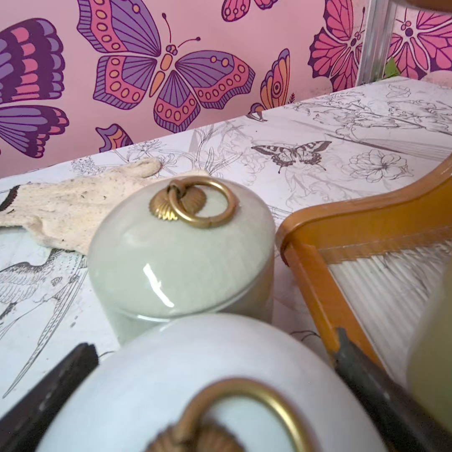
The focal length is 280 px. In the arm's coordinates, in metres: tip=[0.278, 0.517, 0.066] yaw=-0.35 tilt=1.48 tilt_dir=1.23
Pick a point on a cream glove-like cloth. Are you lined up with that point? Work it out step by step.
Cream glove-like cloth: pixel (60, 211)
Going straight down, the gripper lands at: (215, 360)
Gap right in the picture: about -0.144 m
Gap up in the picture: about 0.155 m
Picture right, in the arm's axes = (cos(yaw), sin(yaw)) = (cos(-0.35), sin(-0.35)) = (0.939, -0.343)
Picture up, in the arm's axes = (-sin(yaw), cos(yaw)) = (0.343, 0.939)
Move = gap right * picture right + gap up * picture up = -0.144 * (0.939, -0.343) + 0.155 * (0.343, 0.939) = (-0.082, 0.195) m
Target = tip + move = (0.278, 0.517) + (-0.082, 0.195) = (0.196, 0.712) m
Length of the move = sqrt((-0.082)^2 + 0.195^2) = 0.212 m
Lined up (within 0.02 m)? 0.212 >= 0.02, so no
